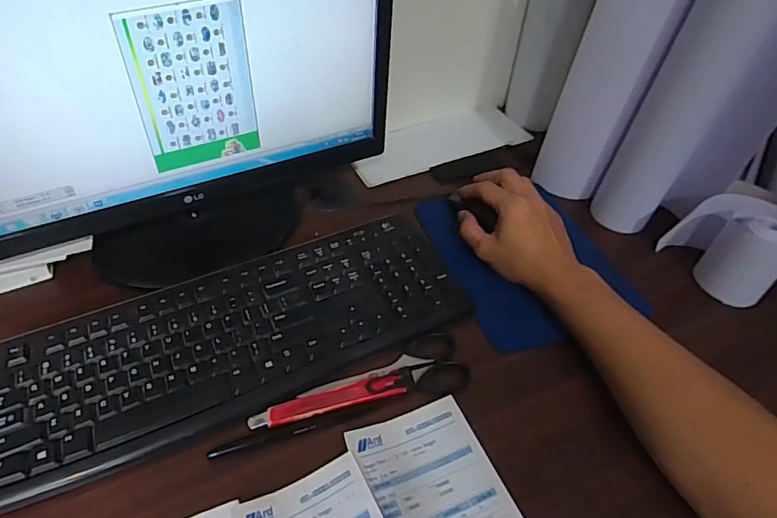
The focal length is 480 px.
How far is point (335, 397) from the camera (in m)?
0.409
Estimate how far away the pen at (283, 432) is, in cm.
39.9
